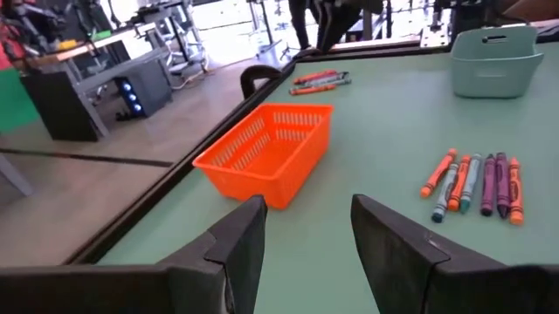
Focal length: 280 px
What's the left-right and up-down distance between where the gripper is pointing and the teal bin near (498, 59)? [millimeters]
264 to the right; 54 up
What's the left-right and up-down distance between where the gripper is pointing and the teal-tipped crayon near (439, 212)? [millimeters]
128 to the right; 72 down
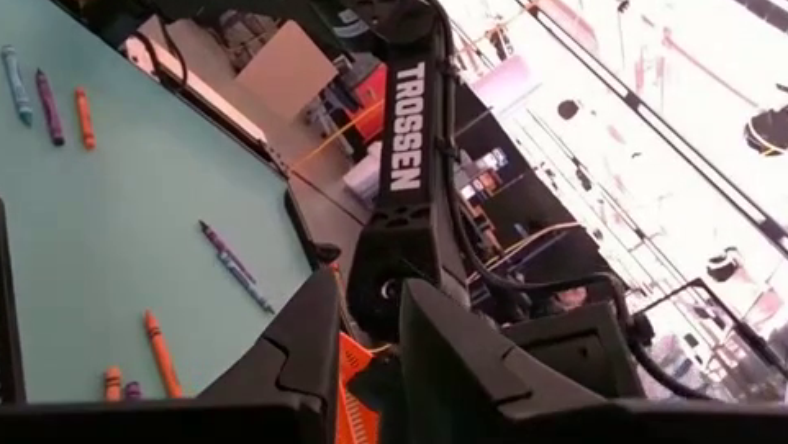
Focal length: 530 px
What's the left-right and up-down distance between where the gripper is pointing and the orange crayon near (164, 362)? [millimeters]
133 to the left; 189 down
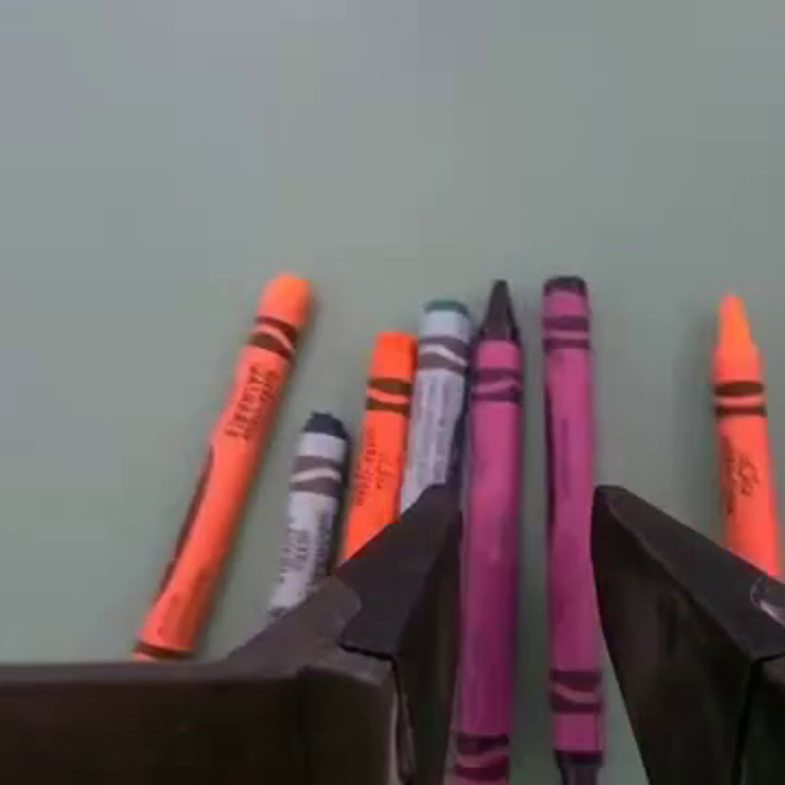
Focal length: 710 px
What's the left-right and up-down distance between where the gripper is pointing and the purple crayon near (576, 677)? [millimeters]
7 to the right; 19 down
